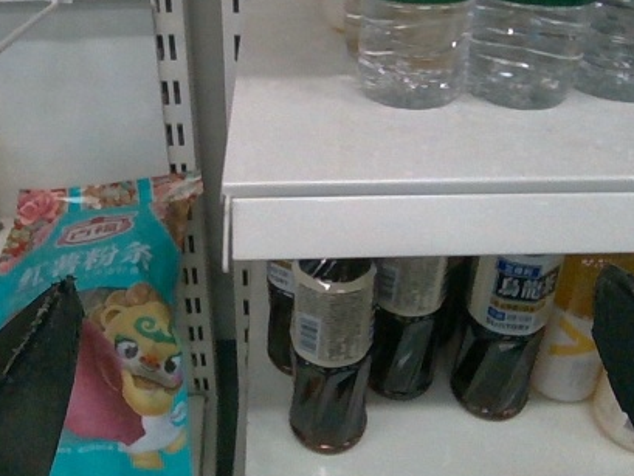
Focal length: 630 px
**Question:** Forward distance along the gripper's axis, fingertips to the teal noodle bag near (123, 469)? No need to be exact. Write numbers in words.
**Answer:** Seventeen centimetres

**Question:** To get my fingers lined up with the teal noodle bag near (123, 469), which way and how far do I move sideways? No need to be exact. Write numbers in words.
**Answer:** Left ten centimetres

